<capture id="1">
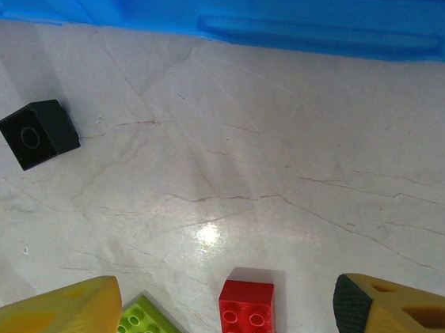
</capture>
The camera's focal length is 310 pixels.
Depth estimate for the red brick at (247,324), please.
184 millimetres
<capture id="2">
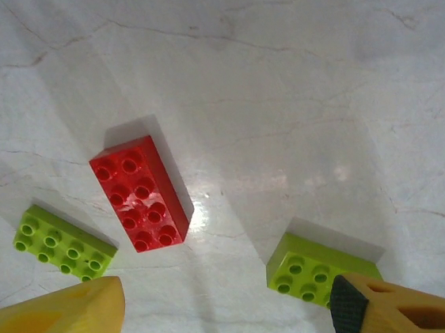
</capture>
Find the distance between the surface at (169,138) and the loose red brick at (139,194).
36 millimetres
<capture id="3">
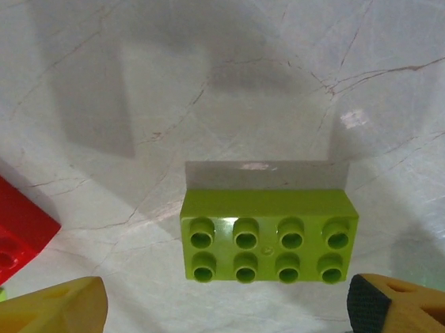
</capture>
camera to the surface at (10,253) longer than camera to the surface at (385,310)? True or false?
true
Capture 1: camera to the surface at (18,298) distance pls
263 millimetres
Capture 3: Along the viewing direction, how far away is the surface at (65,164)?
125 millimetres
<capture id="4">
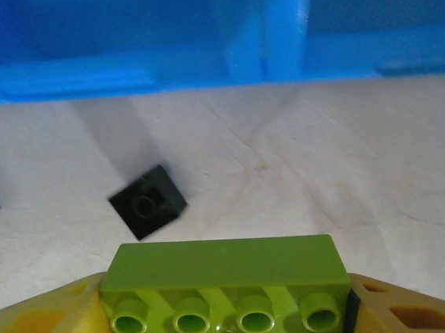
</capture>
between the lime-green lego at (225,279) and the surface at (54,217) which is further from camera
the surface at (54,217)
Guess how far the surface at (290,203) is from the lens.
185 millimetres
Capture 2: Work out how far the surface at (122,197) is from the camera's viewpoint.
169 millimetres
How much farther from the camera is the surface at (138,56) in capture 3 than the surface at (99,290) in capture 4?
26 millimetres
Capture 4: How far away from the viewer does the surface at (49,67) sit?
129 millimetres
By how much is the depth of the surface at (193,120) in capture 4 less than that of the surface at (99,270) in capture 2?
28 millimetres
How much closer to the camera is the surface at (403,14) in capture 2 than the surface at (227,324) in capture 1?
44 millimetres
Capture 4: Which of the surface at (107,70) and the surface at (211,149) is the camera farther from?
the surface at (211,149)
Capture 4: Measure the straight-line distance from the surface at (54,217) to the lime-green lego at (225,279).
176 millimetres
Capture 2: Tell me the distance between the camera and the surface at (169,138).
178 millimetres
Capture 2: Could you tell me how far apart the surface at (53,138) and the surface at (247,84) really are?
118 millimetres
